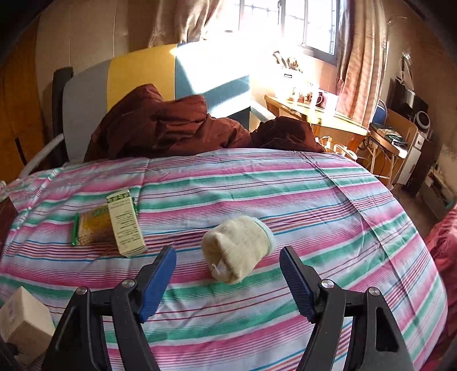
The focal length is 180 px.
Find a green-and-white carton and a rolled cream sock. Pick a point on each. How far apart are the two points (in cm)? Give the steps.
Green-and-white carton: pixel (125, 225), depth ≈ 16.7 cm
Rolled cream sock: pixel (239, 247), depth ≈ 15.8 cm
Offset in the image plane ≈ 12.3 cm
Depth offset = 16.7 - 15.8 = 0.9 cm
Total distance = √(offset in the image plane² + depth offset²) = √(12.3² + 0.9²) = 12.3 cm
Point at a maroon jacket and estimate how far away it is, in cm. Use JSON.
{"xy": [160, 128], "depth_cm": 29.4}
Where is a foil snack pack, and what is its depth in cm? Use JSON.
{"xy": [92, 228], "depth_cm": 18.2}
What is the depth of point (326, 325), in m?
0.046
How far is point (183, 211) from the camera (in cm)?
24.0
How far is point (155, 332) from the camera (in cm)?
11.9
